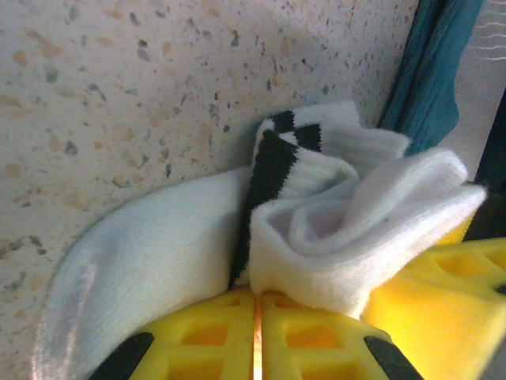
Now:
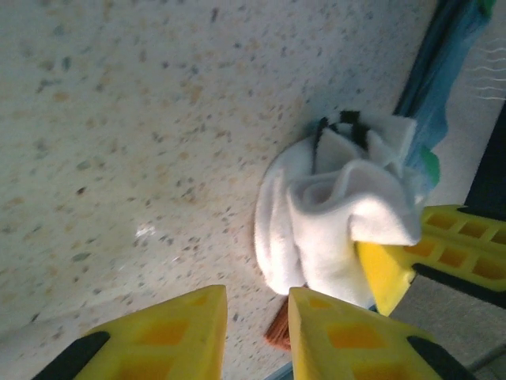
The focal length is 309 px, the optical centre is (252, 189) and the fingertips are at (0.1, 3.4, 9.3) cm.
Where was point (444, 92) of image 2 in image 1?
[456, 65]
